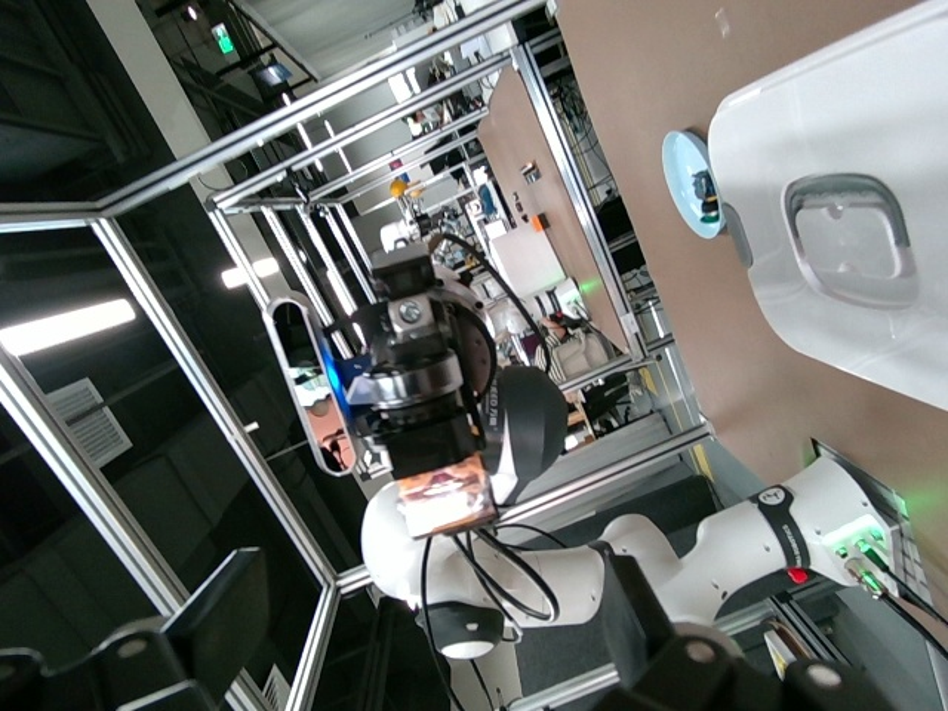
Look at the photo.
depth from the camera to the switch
About 216 mm.
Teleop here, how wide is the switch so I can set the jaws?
About 34 mm.
